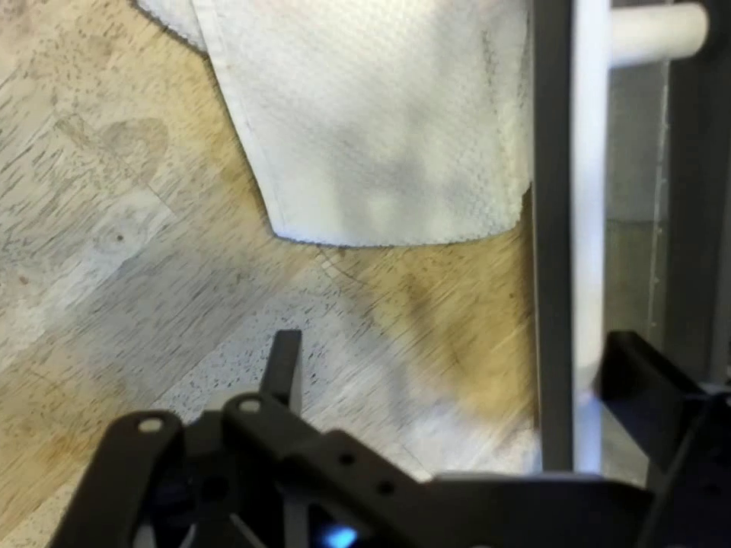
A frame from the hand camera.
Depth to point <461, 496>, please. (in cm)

8.6 cm from the camera.

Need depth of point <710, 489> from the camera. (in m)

0.085 m, roughly.

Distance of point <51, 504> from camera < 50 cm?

yes

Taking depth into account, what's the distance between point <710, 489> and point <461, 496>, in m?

I get 0.036 m.

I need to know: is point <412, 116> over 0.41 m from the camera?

no

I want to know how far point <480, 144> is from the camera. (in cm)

29.1 cm, roughly.

